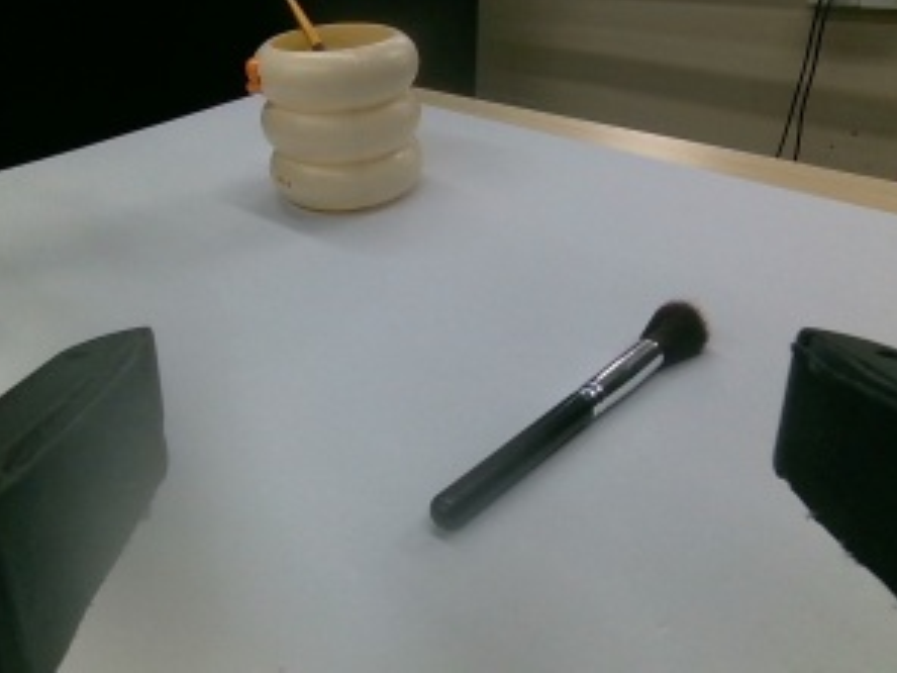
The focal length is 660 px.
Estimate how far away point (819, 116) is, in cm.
132.8
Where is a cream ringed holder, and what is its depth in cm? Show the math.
Pixel: (346, 116)
Edge pixels: (261, 121), (419, 112)
Apparent size = sqrt((419 - 261)**2 + (121 - 112)**2) = 158 px
Actual size ~ 9.7 cm
Distance = focal length * actual size / apparent size = 660 * 9.7 / 158 = 40.5 cm
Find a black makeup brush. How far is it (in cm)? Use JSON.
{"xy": [568, 413], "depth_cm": 24.1}
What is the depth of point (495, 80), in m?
1.773
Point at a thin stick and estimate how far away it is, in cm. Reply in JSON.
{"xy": [301, 19], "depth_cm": 42.3}
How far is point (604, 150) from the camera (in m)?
0.479
